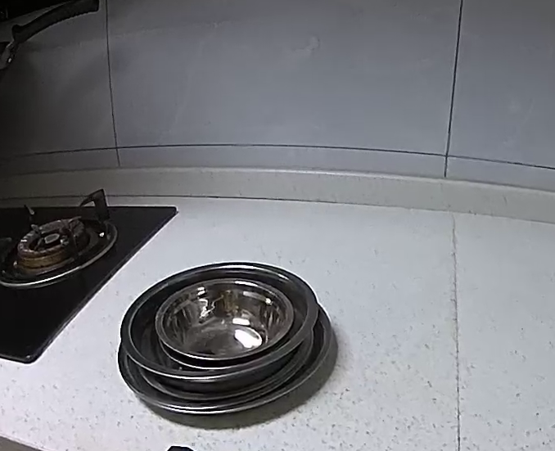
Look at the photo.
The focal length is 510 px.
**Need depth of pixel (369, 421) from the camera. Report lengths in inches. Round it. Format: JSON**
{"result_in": 14}

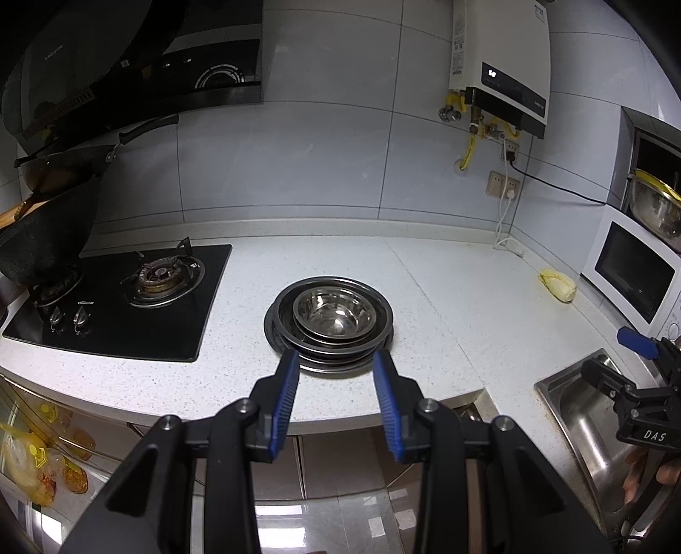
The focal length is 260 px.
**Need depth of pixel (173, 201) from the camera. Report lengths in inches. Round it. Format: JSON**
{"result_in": 24}

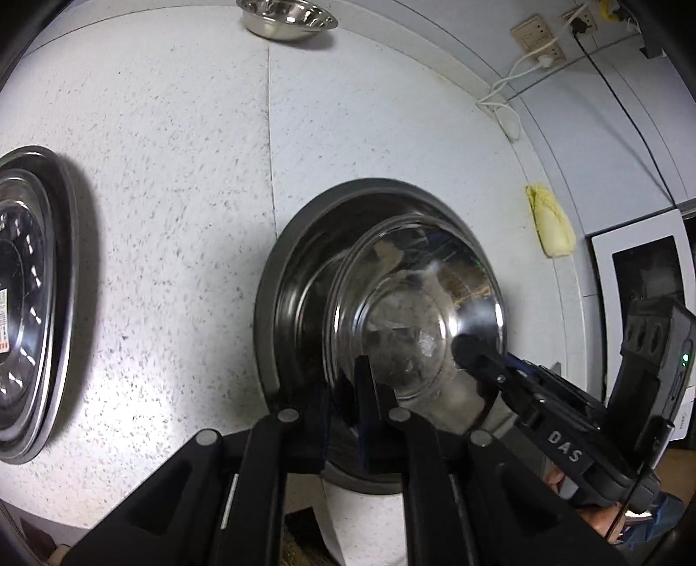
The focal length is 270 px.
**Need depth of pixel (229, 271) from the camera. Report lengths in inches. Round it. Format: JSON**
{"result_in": 5}

